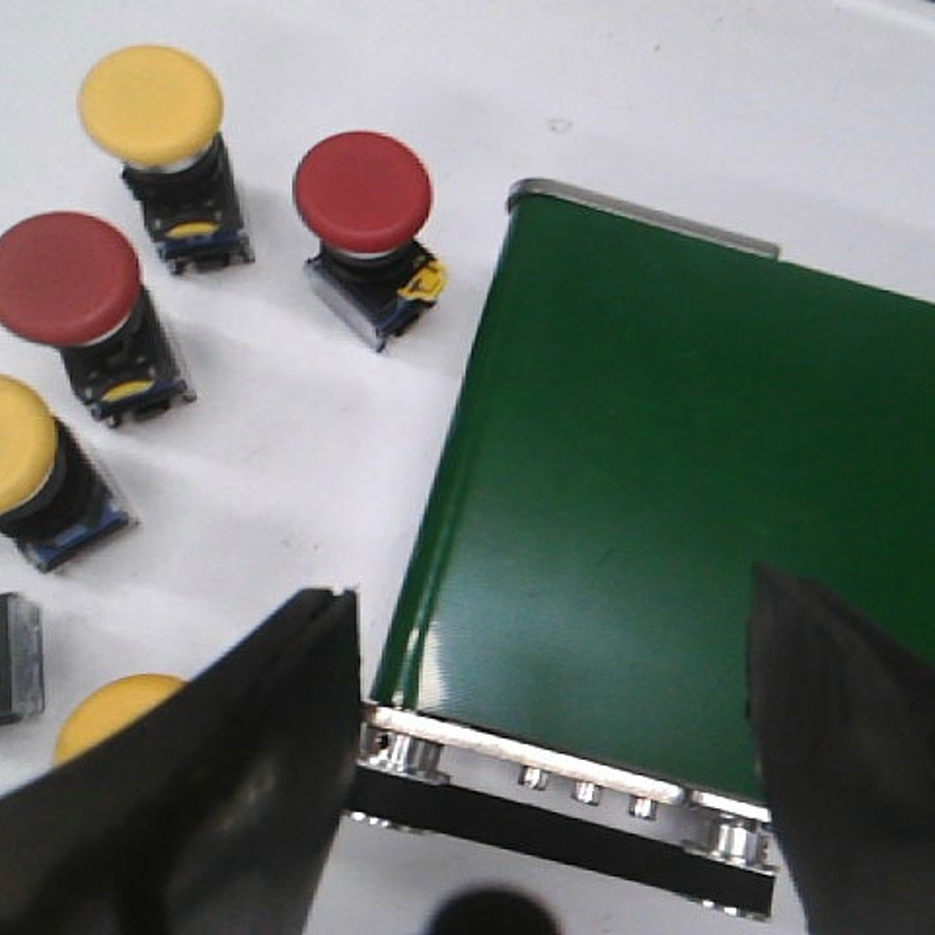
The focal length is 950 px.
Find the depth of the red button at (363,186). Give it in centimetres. 26.7
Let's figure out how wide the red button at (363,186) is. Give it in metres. 0.037
